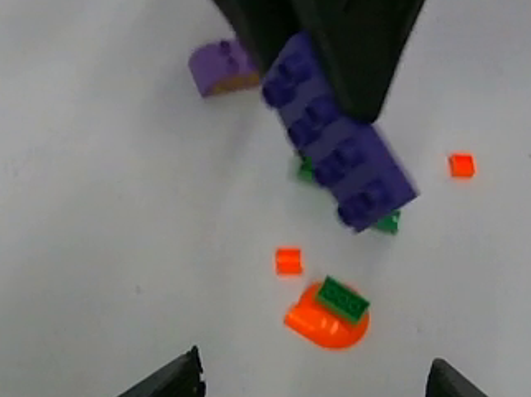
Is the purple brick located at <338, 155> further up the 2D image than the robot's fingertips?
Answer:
Yes
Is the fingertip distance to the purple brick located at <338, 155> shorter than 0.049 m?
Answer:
No
